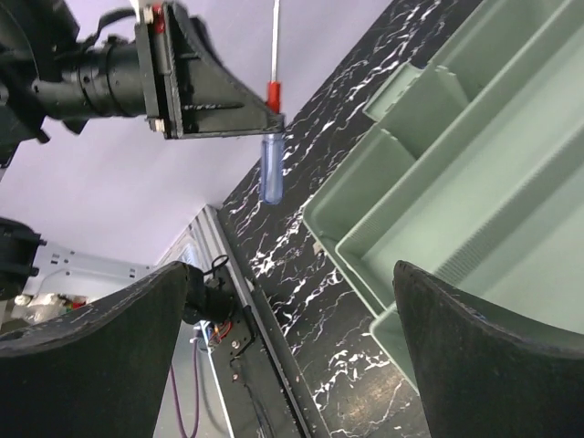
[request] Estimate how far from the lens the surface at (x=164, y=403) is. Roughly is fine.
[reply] I'd estimate 28 inches.
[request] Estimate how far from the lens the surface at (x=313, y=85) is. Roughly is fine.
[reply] I'd estimate 31 inches.
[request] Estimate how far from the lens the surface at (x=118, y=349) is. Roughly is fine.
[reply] I'd estimate 3 inches.
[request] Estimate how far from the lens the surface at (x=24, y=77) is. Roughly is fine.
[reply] I'd estimate 11 inches.
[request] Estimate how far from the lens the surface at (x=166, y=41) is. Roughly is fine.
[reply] I'd estimate 10 inches.
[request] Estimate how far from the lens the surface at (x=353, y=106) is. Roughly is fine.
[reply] I'd estimate 27 inches.
